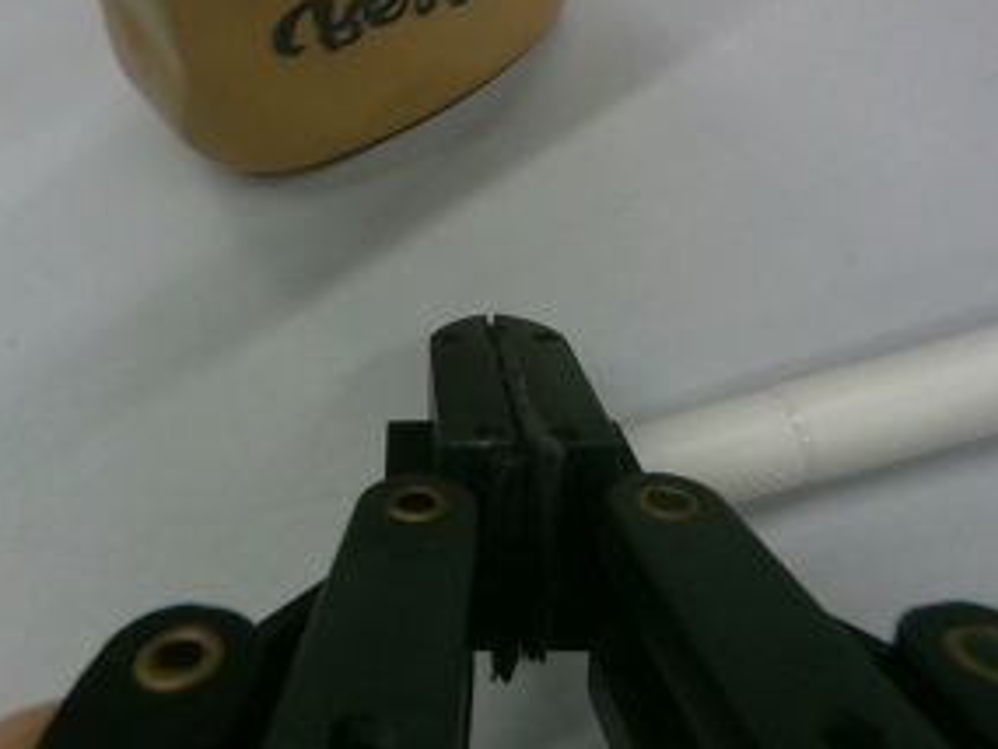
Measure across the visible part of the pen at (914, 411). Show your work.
True size: about 1.2 cm
Endpoints: (899, 354), (926, 452)
Size in pixels = sqrt((926 - 899)^2 + (452 - 354)^2) = 102 px
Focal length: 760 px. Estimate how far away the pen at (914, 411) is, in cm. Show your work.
Depth = focal length * true size / size in pixels = 760 * 1.2 / 102 = 8.9 cm
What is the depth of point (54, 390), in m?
0.130
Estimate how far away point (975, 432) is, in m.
0.091
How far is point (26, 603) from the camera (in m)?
0.113
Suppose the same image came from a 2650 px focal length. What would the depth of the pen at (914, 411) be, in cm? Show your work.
Depth = focal length * true size / size in pixels = 2650 * 1.2 / 102 = 31.2 cm
